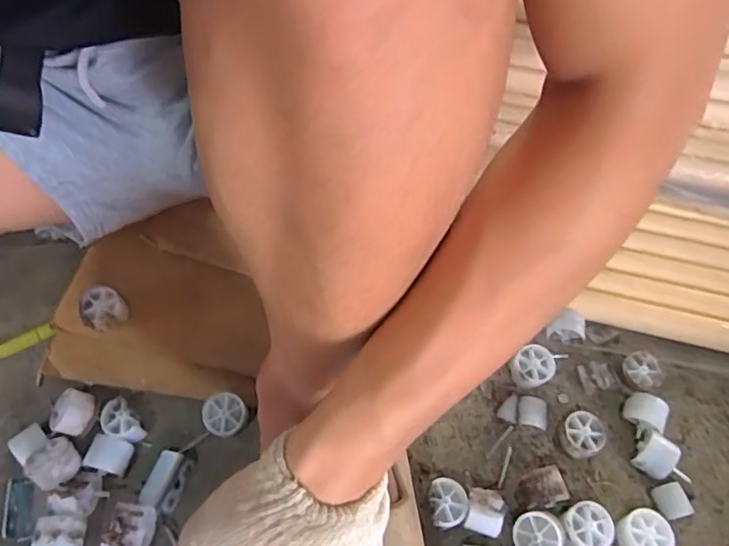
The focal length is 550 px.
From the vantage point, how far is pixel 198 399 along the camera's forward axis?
1.583 ft

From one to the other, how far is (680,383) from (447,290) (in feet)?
1.244

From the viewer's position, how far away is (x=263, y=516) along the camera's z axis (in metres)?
0.252

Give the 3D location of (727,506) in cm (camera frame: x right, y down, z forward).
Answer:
(29.5, 19.0, 45.1)

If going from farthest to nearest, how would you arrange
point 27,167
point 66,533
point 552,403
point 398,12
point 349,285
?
point 552,403 > point 27,167 > point 66,533 > point 349,285 > point 398,12

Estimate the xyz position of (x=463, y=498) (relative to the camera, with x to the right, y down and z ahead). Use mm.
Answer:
(76, 174, 427)

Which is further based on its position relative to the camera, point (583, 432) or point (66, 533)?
point (583, 432)

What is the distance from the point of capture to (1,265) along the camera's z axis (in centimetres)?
54.7

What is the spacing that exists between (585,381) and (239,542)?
1.149ft

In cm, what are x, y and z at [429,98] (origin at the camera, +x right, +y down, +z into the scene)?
(1.9, -5.2, 16.4)

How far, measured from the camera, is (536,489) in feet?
1.384

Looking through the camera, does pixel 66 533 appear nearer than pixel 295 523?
No

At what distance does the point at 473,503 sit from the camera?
0.417 meters

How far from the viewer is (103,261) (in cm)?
52.8

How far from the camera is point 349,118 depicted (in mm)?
162

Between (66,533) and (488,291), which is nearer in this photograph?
(488,291)

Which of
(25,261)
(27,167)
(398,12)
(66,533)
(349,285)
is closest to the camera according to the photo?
(398,12)

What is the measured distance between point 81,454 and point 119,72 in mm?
295

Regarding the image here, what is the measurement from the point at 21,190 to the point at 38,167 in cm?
2.5

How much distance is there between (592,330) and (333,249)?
0.395 metres

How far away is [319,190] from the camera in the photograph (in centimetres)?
18.9

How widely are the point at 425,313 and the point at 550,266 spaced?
0.190 feet

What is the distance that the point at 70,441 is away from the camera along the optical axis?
0.439 metres
